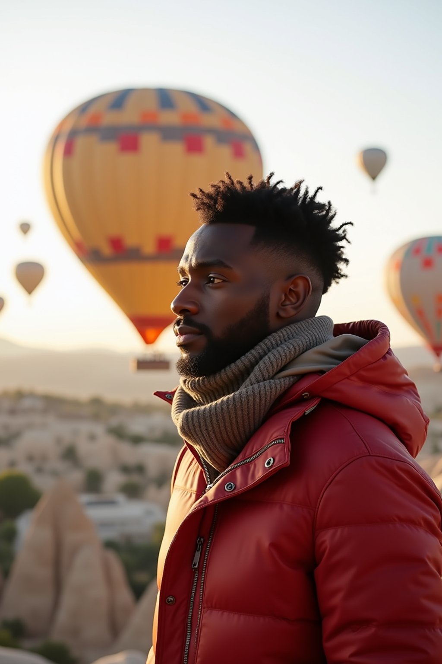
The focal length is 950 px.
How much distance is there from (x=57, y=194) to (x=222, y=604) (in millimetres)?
17384

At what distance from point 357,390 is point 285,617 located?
419 mm

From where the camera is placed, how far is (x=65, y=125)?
18.6 m

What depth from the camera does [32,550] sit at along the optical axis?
28.0m

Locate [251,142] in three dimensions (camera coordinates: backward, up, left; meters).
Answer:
(-18.17, 3.61, -0.59)

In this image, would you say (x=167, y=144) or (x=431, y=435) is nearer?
(x=167, y=144)

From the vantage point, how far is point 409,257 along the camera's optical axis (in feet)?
89.9

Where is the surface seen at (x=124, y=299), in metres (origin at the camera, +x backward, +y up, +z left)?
(-18.03, 0.62, 1.84)

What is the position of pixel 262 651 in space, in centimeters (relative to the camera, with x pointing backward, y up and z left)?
(-165, -55, -7)

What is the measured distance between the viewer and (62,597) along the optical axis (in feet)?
88.5

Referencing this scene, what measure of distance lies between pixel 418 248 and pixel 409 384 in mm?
26261

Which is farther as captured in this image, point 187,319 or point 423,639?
point 187,319

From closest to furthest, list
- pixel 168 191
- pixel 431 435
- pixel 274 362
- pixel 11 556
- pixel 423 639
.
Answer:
pixel 423 639, pixel 274 362, pixel 168 191, pixel 11 556, pixel 431 435

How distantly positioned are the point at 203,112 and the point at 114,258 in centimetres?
321

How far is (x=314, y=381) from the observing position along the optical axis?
5.60 ft

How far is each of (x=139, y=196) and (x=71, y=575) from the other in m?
13.5

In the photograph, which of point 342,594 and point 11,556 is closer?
point 342,594

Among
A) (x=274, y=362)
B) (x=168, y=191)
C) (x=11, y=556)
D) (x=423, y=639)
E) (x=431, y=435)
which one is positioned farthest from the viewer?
(x=431, y=435)

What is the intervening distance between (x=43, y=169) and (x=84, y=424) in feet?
188

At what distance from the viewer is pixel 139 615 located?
24547 mm

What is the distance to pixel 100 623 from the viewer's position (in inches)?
1032

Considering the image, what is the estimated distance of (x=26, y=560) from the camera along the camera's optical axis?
28000 millimetres

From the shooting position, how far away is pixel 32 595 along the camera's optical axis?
1093 inches
